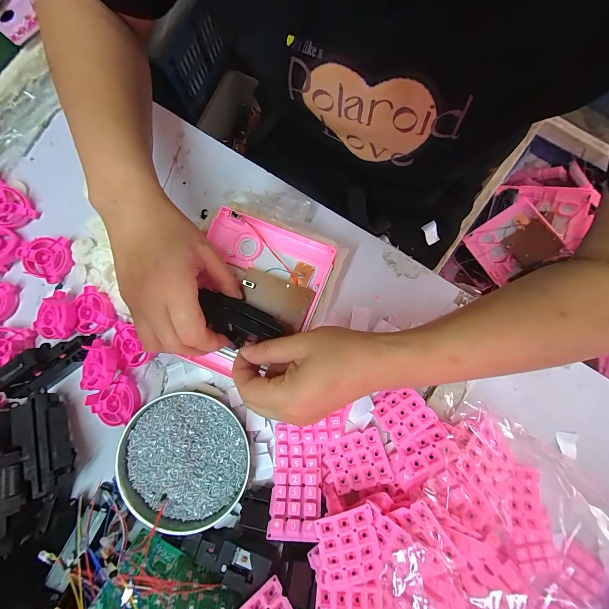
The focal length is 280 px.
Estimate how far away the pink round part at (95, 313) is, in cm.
31.6
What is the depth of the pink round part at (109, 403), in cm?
30.3
